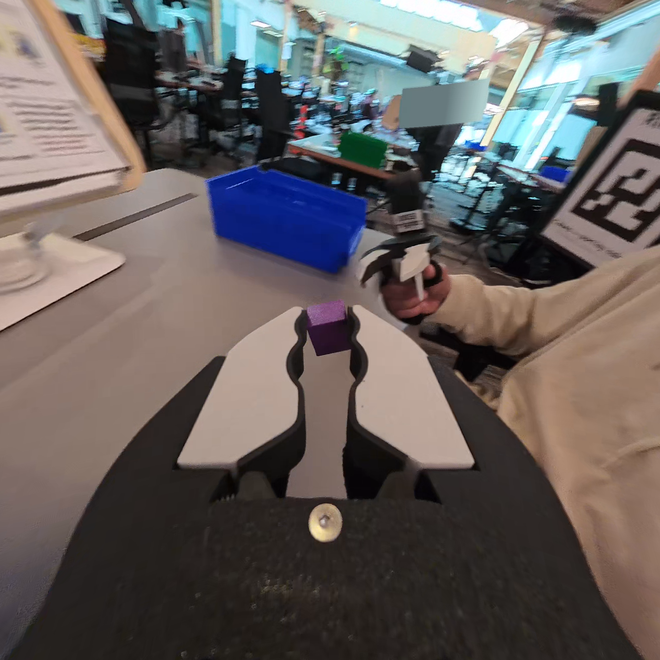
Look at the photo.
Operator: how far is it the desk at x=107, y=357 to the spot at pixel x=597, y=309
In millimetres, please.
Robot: 652 millimetres or so.
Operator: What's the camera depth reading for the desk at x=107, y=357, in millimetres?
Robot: Roughly 307 millimetres.
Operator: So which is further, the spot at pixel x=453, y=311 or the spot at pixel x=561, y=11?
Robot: The spot at pixel x=561, y=11 sits farther back.
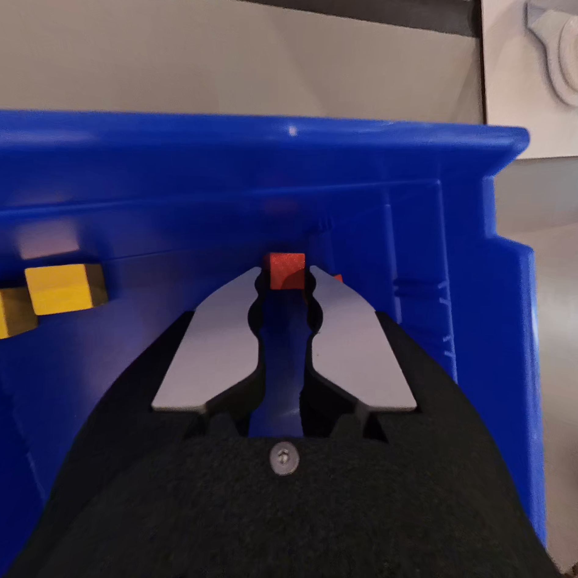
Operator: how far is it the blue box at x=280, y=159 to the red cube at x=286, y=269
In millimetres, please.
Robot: 83 millimetres or so.
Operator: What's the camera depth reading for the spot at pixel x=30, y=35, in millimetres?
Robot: Roughly 112 millimetres.
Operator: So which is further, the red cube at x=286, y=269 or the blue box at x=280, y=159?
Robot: The red cube sits farther back.
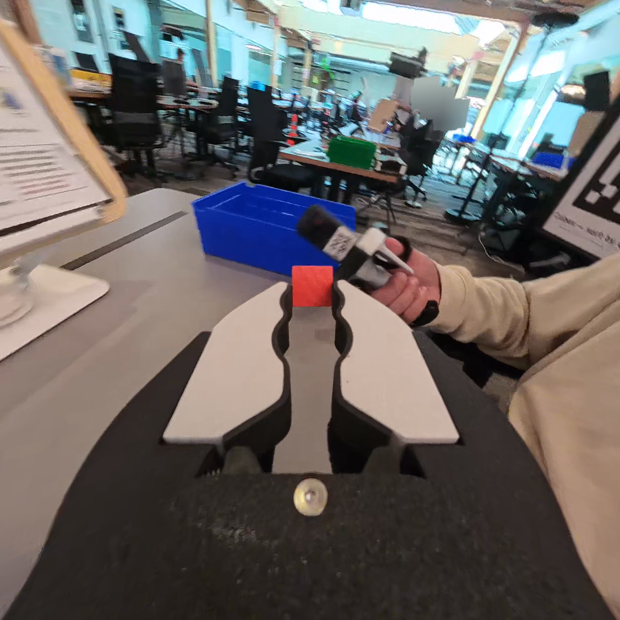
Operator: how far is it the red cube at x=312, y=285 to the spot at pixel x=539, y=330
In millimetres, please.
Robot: 453 millimetres or so.
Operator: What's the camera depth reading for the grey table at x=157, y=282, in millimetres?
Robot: Roughly 475 millimetres.
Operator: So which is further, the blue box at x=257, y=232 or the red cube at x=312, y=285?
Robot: The blue box sits farther back.
